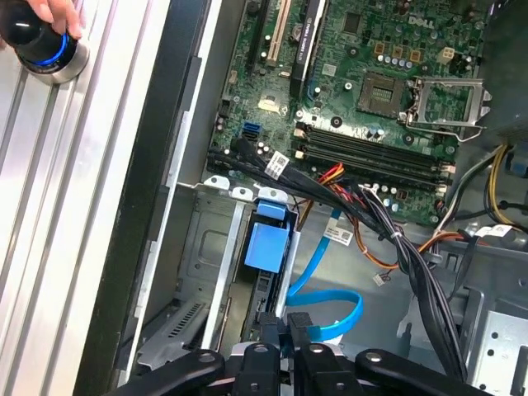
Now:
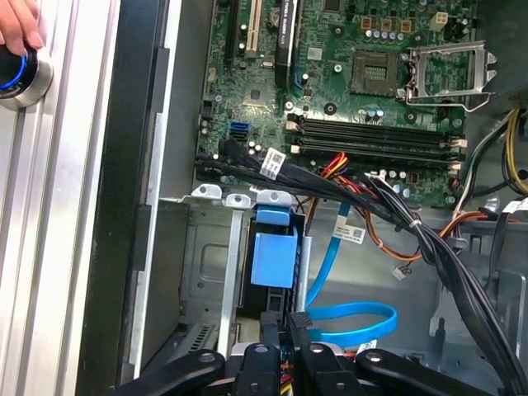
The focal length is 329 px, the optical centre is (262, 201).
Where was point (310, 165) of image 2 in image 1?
[311, 171]
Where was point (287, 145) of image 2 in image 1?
[292, 150]
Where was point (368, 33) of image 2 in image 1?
[380, 57]
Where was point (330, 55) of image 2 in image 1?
[343, 73]
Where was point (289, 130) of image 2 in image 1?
[296, 137]
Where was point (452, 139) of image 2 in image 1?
[443, 164]
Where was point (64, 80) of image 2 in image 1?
[98, 63]
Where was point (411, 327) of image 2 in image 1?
[383, 329]
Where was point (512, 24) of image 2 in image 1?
[508, 68]
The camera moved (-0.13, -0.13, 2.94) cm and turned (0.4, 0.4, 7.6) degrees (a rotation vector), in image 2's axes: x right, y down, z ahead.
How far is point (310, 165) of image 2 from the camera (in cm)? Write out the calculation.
Same point in image 1: (311, 171)
Lens distortion: small
Without the rotation = (311, 171) rotated by (-0.4, -0.4, -7.6) degrees = (304, 167)
Shift in x = 304 - 310 = -6 px, too small to triangulate
Depth ≈ 29.9 cm
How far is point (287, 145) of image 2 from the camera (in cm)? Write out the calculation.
Same point in image 1: (292, 150)
Lens distortion: small
Without the rotation = (292, 150) rotated by (-0.4, -0.4, -7.6) degrees = (283, 149)
Shift in x = 283 - 287 = -4 px, too small to triangulate
Depth ≈ 30.2 cm
